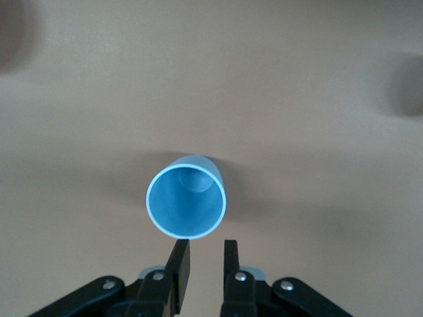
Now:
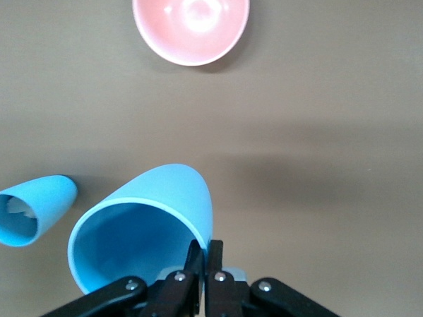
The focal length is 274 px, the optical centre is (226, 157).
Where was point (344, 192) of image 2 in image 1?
[131, 226]
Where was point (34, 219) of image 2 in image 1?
out of view
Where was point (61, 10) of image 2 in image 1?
out of view
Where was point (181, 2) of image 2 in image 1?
out of view
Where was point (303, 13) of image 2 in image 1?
[80, 24]
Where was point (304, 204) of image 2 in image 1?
[86, 234]
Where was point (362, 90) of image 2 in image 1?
[146, 118]
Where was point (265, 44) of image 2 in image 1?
[39, 52]
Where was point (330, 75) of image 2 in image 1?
[111, 97]
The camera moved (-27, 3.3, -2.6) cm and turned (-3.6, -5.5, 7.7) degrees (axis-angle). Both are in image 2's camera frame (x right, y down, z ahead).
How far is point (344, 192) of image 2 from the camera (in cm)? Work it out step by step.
Same point in image 1: (131, 226)
Lens distortion: small
With the camera's turn undone = (131, 226) rotated by (3.6, 5.5, -7.7) degrees = (169, 216)
Parallax in x = 169 - 344 = -175 px
Pixels from centre = 169 - 226 = -57 px
Depth = (focal length · move right - pixels from centre · move ahead) / parallax = (274 · (-27) - (-57) · (-2.6)) / (-175) = (-7398 - 148.2) / (-175) = -7546.2 / (-175) = 43.1 cm
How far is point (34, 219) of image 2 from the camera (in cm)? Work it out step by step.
Same point in image 1: out of view, so can't triangulate
Estimated depth ≈ 41.0 cm
